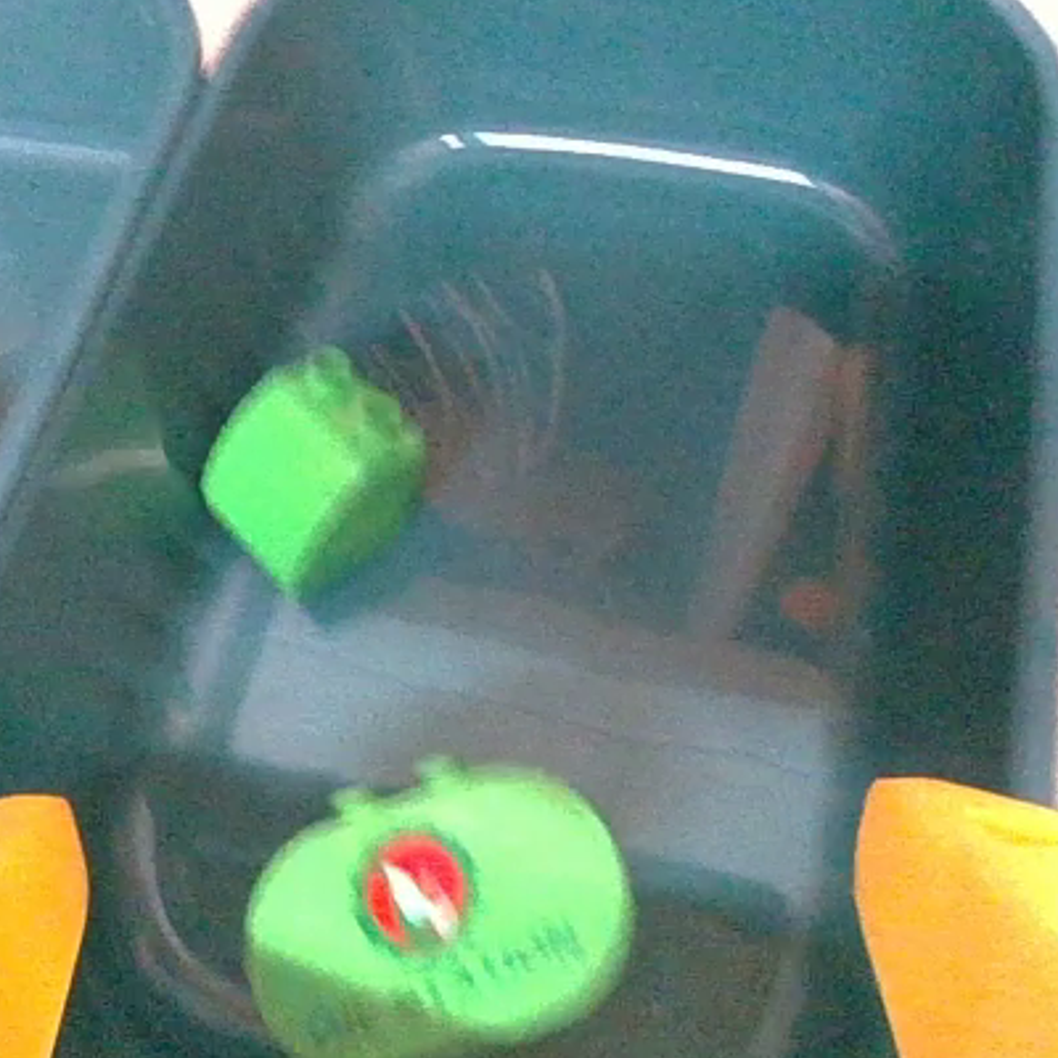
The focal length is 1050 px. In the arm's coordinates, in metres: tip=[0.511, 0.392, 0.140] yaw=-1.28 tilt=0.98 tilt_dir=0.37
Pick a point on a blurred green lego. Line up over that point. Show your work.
Blurred green lego: pixel (429, 913)
Going straight down, the gripper lands at: (528, 935)
Offset right in the picture ≈ -0.016 m
Offset up in the picture ≈ 0.004 m
Picture right, in the arm's axes = (cos(yaw), sin(yaw)) = (cos(-1.28), sin(-1.28)) = (0.287, -0.958)
Picture up, in the arm's axes = (-sin(yaw), cos(yaw)) = (0.958, 0.287)
Move = offset right × picture right + offset up × picture up = -0.016 × (0.287, -0.958) + 0.004 × (0.958, 0.287) = (-0.001, 0.016) m
New position = tip + move = (0.511, 0.392) + (-0.001, 0.016) = (0.510, 0.408) m
Length of the move = √((-0.001)² + 0.016²) = 0.016 m
Lined up already (within 0.02 m)? 0.016 < 0.02, so yes
